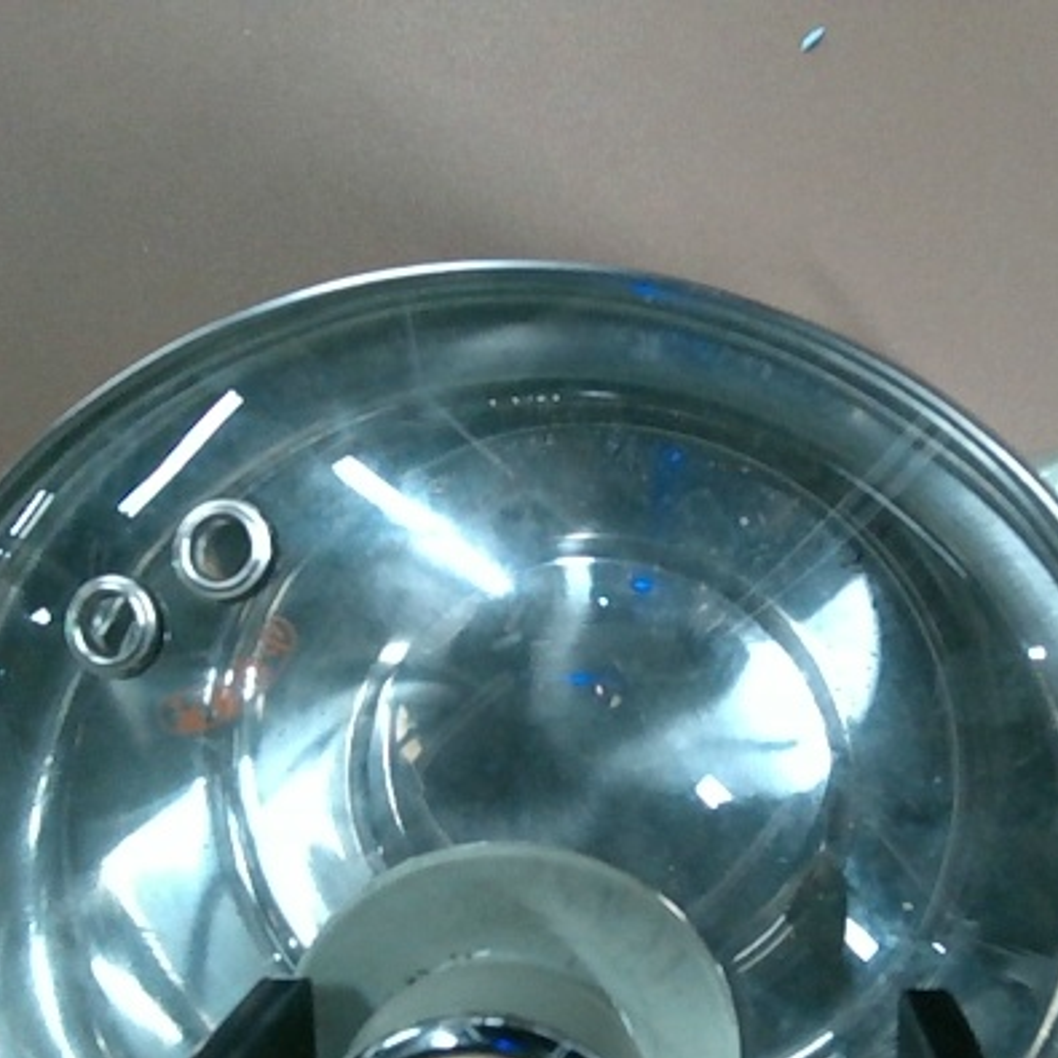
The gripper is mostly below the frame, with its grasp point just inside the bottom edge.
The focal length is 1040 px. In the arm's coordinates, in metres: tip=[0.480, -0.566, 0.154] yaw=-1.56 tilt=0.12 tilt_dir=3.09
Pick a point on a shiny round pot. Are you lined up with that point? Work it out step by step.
Shiny round pot: at (566, 563)
Where the gripper would land: (607, 1046)
Offset right in the picture ≈ -0.011 m
Offset up in the picture ≈ 0.069 m
Picture right, in the arm's axes = (cos(yaw), sin(yaw)) = (cos(-1.56), sin(-1.56)) = (0.011, -1.000)
Picture up, in the arm's axes = (-sin(yaw), cos(yaw)) = (1.000, 0.011)
Move = offset right × picture right + offset up × picture up = -0.011 × (0.011, -1.000) + 0.069 × (1.000, 0.011) = (0.069, 0.012) m
New position = tip + move = (0.480, -0.566) + (0.069, 0.012) = (0.549, -0.554) m
Length of the move = √(0.069² + 0.012²) = 0.070 m
Lined up (within 0.02 m)? 0.070 ≥ 0.02, so no
